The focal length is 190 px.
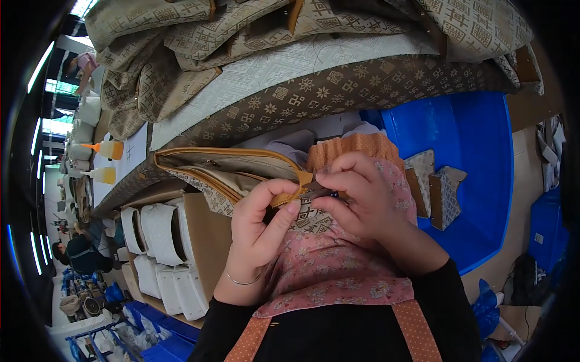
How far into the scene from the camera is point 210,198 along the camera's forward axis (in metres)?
0.423

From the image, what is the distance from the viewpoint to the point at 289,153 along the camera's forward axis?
1.441 feet

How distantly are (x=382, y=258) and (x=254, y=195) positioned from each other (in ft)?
0.928

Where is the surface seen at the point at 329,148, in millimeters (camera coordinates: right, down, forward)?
(93, -88, 447)

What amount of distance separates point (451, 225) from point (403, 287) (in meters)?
0.858

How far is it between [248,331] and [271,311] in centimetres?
4.8

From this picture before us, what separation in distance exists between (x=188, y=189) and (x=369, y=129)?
58.6 centimetres

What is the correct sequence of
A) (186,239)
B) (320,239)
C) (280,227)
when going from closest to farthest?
(280,227)
(320,239)
(186,239)

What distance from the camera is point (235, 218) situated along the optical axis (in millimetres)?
191

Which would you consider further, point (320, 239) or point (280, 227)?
point (320, 239)

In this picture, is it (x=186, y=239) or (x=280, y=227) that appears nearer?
(x=280, y=227)

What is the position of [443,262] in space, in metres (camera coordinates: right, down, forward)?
(0.267, 0.139, 0.225)

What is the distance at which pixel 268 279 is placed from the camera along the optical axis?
371 millimetres

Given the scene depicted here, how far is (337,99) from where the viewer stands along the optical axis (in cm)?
29.6

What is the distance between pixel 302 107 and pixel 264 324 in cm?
34.5

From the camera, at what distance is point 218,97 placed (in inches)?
12.39

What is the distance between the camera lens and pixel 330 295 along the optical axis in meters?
0.210

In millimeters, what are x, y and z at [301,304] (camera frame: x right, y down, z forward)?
(12, 158, 206)

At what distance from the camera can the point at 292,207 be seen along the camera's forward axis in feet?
0.640

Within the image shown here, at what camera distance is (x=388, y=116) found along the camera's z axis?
0.398 meters

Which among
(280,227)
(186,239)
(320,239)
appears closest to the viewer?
(280,227)

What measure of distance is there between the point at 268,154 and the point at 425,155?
83.3 cm
